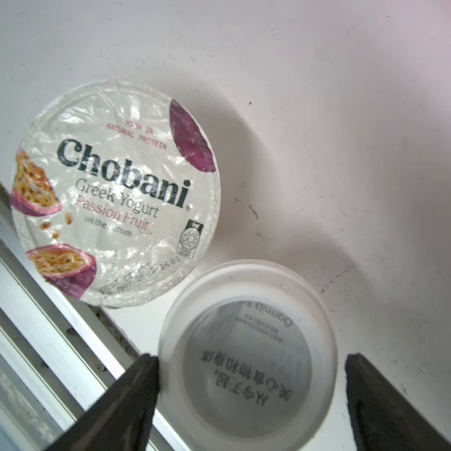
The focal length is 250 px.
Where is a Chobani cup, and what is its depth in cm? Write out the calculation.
Location: (115, 196)
Endpoints: (13, 180), (219, 207)
Apparent size = √((219 - 13)² + (207 - 180)²) = 208 px
Real size ≈ 9.2 cm
Depth = focal length · real size / apparent size = 250 · 9.2 / 208 = 11.1 cm
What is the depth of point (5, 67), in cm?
16.5
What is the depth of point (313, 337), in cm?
8.8
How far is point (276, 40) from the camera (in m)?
0.163
